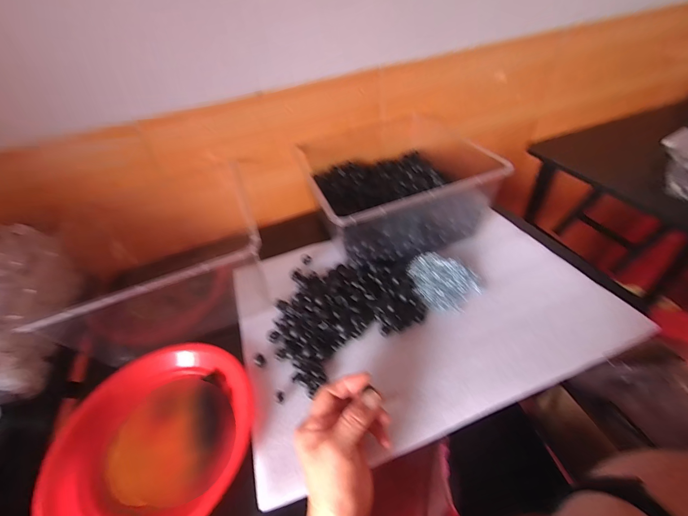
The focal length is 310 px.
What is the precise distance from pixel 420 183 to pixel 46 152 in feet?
2.115

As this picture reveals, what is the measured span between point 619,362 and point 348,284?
0.461 meters

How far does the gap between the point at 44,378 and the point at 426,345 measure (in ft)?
1.820

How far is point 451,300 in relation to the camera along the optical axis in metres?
0.463

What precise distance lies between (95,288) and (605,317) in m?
0.868

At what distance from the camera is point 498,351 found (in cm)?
41.5

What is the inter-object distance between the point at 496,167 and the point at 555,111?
1.652 feet

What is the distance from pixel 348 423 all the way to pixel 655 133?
116.3cm

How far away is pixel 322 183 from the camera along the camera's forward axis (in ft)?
1.952

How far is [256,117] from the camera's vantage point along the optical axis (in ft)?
1.857

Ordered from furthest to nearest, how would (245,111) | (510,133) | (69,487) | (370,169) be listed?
(510,133) → (370,169) → (245,111) → (69,487)

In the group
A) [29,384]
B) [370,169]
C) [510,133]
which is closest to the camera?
[29,384]

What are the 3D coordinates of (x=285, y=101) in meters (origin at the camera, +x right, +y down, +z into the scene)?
(-0.108, -0.289, 0.567)

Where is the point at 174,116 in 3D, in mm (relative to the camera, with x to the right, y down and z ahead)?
(-290, -242, 526)

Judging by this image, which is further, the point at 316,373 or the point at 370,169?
the point at 370,169

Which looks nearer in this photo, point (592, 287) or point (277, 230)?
point (592, 287)

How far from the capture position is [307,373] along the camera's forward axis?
40.0 cm

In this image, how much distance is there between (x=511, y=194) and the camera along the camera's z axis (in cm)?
89.9

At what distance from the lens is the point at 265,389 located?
1.311ft

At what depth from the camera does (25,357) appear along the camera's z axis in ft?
1.401

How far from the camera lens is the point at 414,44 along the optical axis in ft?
3.662

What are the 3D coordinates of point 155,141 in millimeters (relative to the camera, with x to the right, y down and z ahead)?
(-327, -203, 535)

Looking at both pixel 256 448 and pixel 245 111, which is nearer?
pixel 256 448
